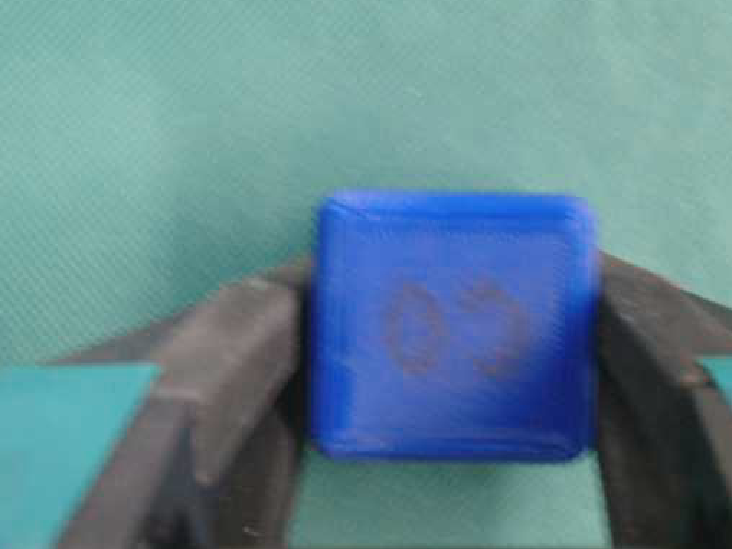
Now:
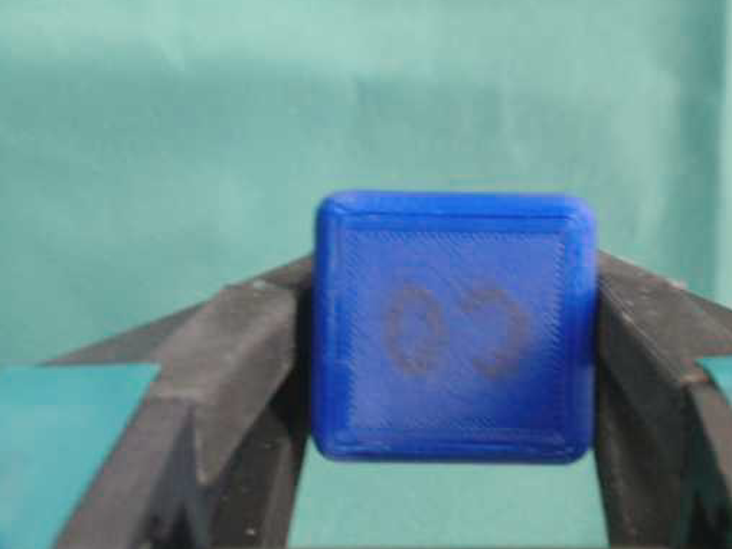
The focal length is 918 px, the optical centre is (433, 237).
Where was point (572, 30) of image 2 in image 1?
out of view
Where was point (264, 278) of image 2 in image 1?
on the gripper
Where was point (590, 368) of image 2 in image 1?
on the gripper
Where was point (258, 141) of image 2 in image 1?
[192, 31]
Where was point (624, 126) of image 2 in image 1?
out of view
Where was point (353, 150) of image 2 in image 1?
[348, 47]
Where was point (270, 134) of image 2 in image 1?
[211, 20]
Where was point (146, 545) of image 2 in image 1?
on the gripper
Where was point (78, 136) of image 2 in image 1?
out of view
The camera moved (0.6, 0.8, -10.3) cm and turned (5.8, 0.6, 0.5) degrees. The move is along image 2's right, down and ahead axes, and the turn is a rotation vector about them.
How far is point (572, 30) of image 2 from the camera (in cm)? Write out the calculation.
Match in image 1: out of view, so can't triangulate
Estimated depth ~ 27.7 cm
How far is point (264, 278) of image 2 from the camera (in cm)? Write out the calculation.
Match in image 1: it moves with the camera, so can't triangulate
Estimated depth ~ 14.2 cm
